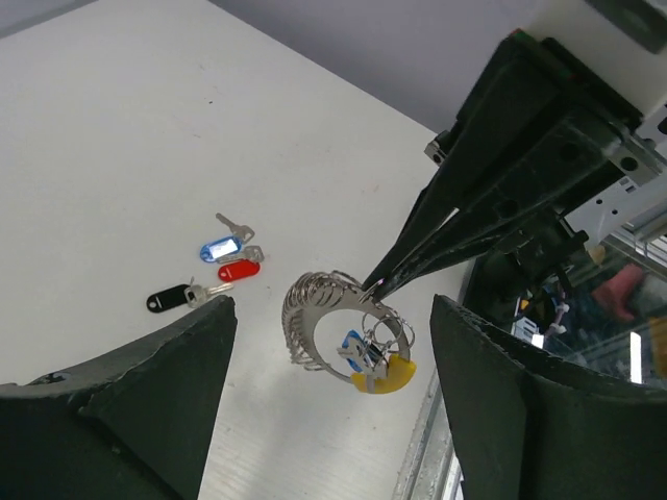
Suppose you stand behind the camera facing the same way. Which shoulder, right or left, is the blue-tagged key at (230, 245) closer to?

left

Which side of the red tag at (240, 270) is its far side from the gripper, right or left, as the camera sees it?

left

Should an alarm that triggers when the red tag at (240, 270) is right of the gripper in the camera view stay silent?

yes

